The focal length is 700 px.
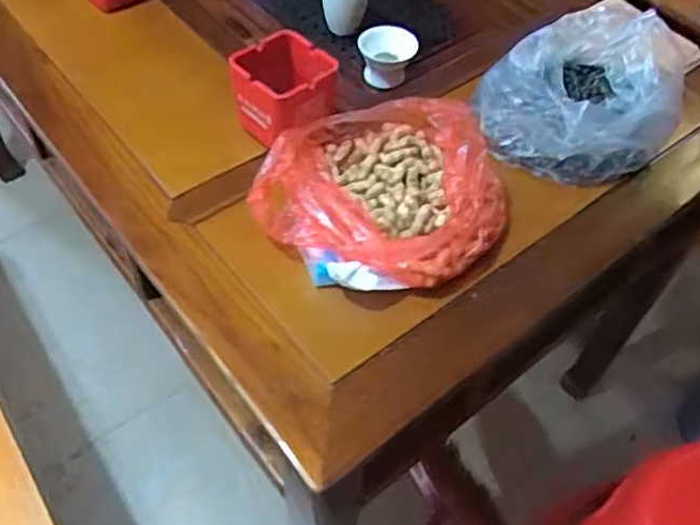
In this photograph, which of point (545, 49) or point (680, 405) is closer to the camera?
point (545, 49)

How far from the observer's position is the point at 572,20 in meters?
0.87

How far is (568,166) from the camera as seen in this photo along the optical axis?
82.7 centimetres

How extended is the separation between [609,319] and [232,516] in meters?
0.81

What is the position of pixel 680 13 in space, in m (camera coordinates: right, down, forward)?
(0.824, -0.621, 1.742)

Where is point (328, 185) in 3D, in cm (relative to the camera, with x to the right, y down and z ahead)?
(-2.3, -8.4, 76.6)

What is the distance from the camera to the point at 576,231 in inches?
32.34

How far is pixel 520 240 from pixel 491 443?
96.7 cm

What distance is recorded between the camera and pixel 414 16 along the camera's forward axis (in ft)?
3.40

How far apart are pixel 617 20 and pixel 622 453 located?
969 mm

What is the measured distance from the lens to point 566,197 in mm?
826

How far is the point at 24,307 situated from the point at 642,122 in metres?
1.37

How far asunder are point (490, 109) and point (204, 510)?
0.94 meters

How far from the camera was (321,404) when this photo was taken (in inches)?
24.86

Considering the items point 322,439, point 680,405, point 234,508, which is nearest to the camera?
point 322,439

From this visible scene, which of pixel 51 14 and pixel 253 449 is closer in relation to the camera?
pixel 253 449

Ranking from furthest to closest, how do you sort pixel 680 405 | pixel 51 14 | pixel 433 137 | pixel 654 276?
pixel 680 405 > pixel 654 276 > pixel 51 14 > pixel 433 137

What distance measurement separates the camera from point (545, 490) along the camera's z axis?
5.036ft

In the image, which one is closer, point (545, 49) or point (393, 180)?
point (393, 180)

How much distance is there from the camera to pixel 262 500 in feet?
4.43

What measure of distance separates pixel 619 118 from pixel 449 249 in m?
0.28

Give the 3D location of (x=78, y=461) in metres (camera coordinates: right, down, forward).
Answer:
(-0.550, 0.403, 1.423)

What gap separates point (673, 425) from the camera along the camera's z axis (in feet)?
4.79
